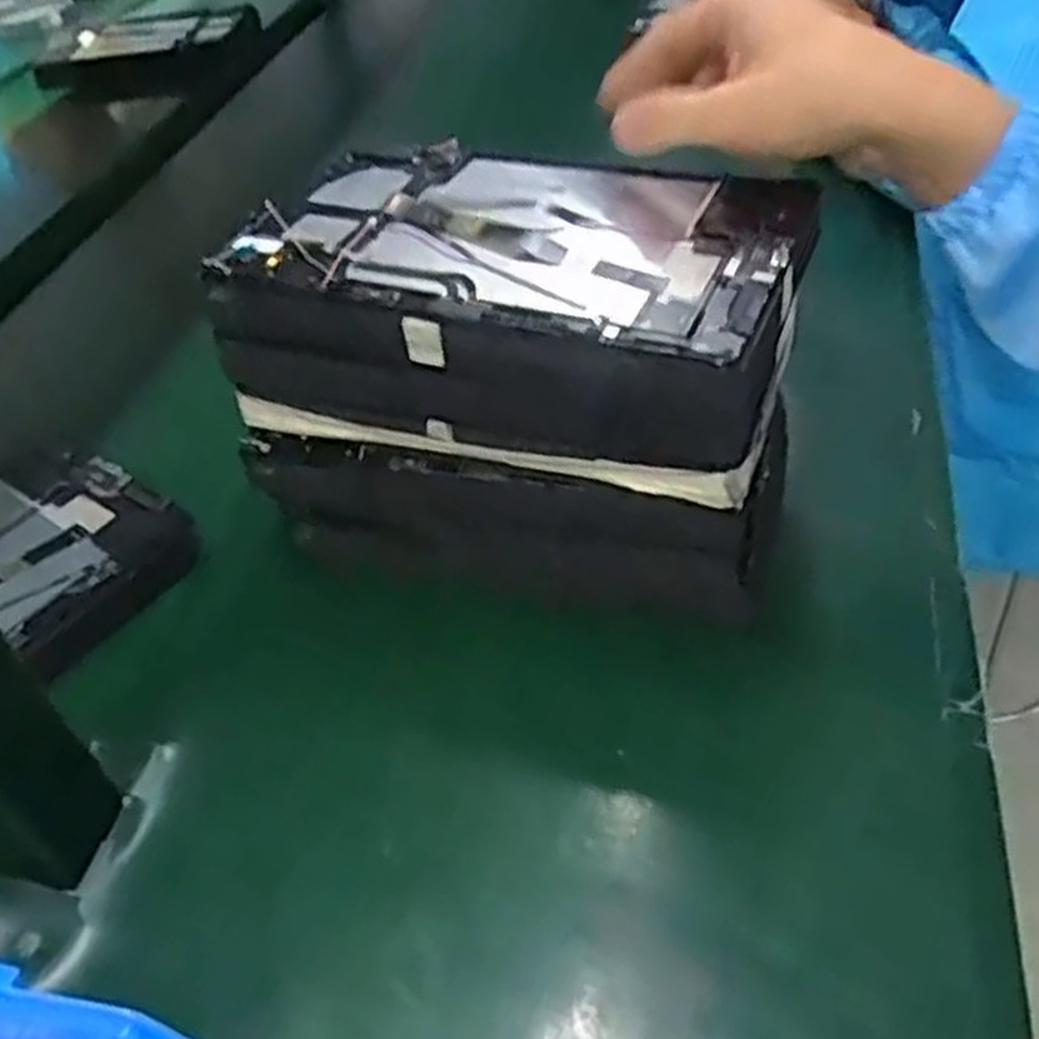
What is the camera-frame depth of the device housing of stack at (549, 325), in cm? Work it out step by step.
Edge pixels: (201, 263), (786, 363)
Real span parallel to the image plane: about 27.9 cm
Apparent span = sqrt((786 - 201)^2 + (363 - 263)^2) = 593 px
Focal length: about 980 px
Depth = focal length * real span / apparent span = 980 * 27.9 / 593 = 46.1 cm
